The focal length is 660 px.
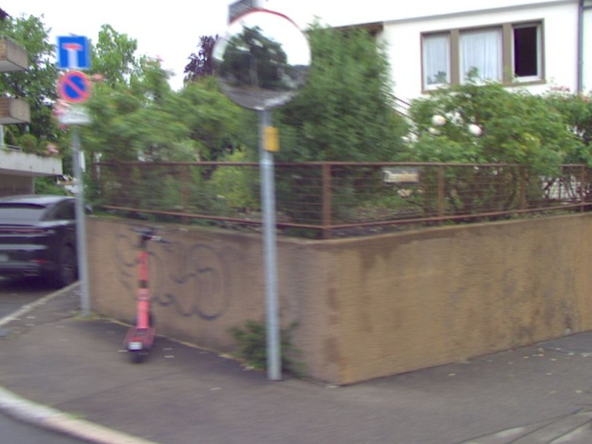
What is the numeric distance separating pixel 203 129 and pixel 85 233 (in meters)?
2.10

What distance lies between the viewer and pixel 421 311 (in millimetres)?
6954

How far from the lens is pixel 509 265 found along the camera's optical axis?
844 centimetres

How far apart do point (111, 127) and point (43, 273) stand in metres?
4.34

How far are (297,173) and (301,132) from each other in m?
0.59

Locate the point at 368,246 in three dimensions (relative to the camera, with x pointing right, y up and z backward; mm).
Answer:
(637, -212, -6247)

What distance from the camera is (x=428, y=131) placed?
27.7 feet

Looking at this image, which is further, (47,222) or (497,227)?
(47,222)

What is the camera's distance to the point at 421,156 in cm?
814

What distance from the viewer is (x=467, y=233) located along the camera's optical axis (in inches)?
300

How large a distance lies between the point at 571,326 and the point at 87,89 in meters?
7.38

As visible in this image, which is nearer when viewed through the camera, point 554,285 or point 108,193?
point 108,193

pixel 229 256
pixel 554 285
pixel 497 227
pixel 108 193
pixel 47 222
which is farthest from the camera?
pixel 47 222

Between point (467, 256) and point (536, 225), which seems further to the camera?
point (536, 225)

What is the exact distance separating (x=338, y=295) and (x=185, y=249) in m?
2.09

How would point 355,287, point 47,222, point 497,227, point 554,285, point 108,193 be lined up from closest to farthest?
1. point 355,287
2. point 497,227
3. point 108,193
4. point 554,285
5. point 47,222

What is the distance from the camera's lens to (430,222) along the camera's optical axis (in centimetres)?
857

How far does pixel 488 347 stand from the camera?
26.6 ft

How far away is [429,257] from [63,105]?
4517mm

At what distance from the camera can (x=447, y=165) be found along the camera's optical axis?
8.05 metres

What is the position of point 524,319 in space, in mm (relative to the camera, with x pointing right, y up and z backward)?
(2775, -1170, -8831)

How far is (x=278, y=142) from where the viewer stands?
6.56 meters

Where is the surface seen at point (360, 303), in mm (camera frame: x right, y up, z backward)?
(563, -716, -6182)
